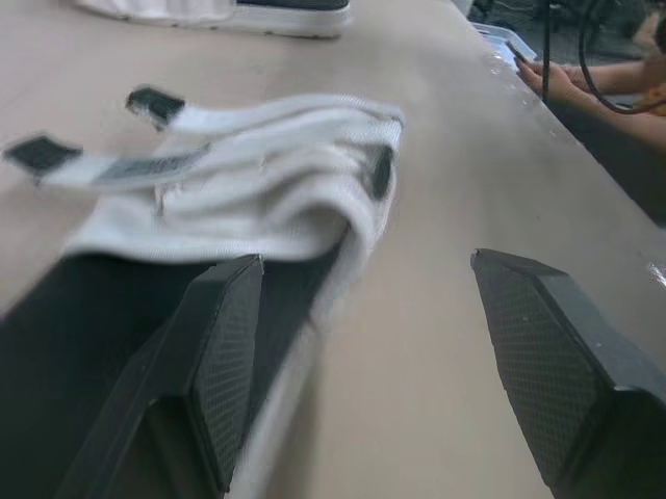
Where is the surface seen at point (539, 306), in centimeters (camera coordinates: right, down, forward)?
(3.6, 1.0, 7.2)

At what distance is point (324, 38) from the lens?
0.39 m

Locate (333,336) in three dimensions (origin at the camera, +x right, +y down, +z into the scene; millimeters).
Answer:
(-1, 31, 145)

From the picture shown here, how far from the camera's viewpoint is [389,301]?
0.16 metres

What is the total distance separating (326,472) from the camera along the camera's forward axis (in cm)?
11.3

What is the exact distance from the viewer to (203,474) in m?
0.07

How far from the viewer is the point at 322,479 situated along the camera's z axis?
0.366 ft

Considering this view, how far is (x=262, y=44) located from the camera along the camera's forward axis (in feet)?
1.16

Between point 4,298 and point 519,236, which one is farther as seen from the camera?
point 519,236

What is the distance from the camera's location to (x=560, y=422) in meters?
0.07

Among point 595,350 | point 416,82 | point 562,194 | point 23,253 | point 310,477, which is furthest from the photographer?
point 416,82

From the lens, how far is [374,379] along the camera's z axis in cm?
13.6

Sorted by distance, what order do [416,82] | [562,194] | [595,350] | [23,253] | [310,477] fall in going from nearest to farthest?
[595,350], [310,477], [23,253], [562,194], [416,82]

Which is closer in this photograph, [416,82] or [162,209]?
[162,209]

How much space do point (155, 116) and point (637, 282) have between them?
0.23 metres

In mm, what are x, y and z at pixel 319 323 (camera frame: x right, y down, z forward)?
(-5, 27, 147)

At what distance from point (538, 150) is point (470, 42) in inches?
9.82

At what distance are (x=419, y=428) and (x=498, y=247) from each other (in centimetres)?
10.6

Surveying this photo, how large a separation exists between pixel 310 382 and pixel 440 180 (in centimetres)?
15.0

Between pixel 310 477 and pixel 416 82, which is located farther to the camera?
pixel 416 82

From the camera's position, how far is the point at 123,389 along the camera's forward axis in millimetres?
60

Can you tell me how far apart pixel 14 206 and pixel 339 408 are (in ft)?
0.52

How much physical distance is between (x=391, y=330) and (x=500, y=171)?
0.15 meters
